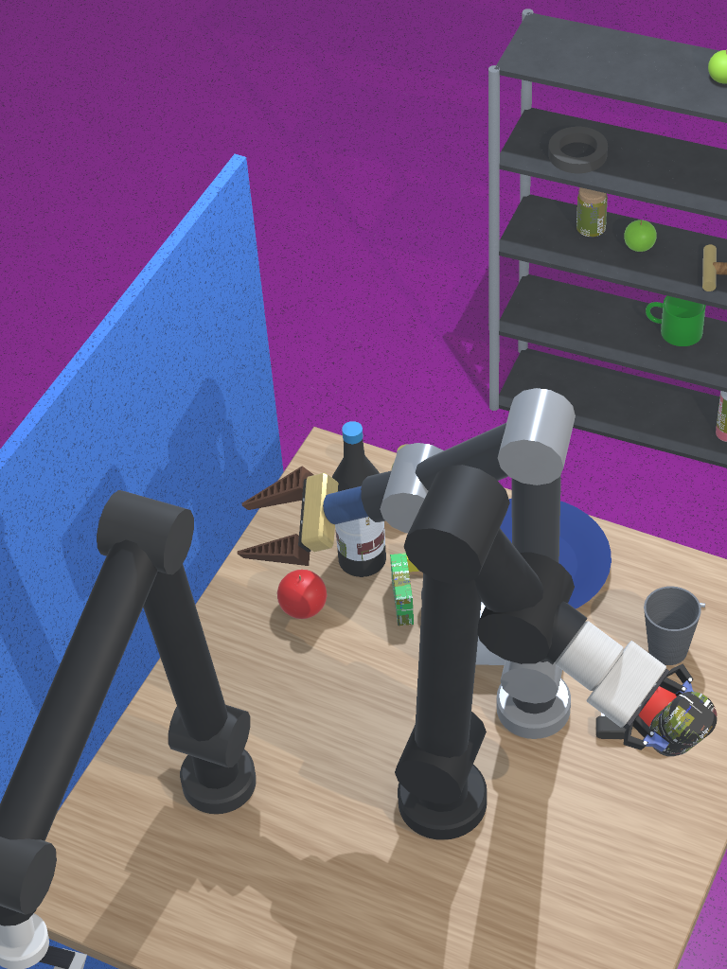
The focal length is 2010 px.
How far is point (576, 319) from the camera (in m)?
4.31
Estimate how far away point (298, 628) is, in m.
3.09
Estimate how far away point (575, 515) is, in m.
3.19
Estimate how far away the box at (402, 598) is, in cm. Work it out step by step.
Actual span ≈ 11.0 cm
Endpoints: (397, 553), (406, 625)
Span in the image = sqrt((406 - 397)^2 + (625 - 553)^2) = 73 px
Distance from the camera = focal length * actual span / span in the image = 2010 * 11.0 / 73 = 302.9 cm
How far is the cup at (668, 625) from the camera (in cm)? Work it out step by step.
Actual span ≈ 7.3 cm
Endpoints: (646, 625), (696, 625)
Span in the image = 696 - 646 = 50 px
Distance from the camera = focal length * actual span / span in the image = 2010 * 7.3 / 50 = 293.5 cm
